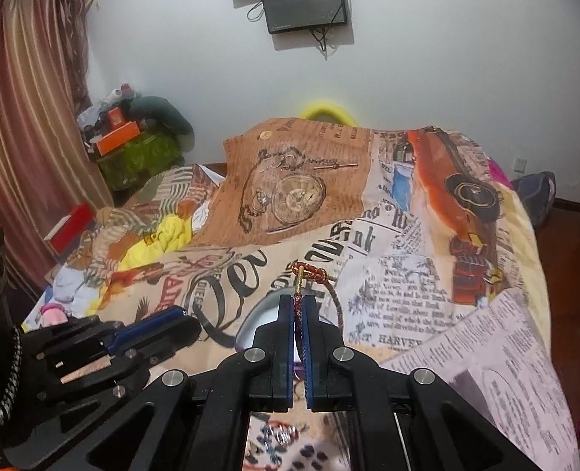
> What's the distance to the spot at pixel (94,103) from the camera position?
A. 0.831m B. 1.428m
B. 1.428m
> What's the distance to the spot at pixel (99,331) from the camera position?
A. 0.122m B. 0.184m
A. 0.122m
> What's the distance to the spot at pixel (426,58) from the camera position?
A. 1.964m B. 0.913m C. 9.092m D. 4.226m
B. 0.913m
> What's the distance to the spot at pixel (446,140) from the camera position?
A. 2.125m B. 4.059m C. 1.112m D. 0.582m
D. 0.582m
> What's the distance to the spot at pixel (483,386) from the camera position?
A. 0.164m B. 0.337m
A. 0.164m
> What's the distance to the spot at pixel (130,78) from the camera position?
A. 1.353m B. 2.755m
A. 1.353m
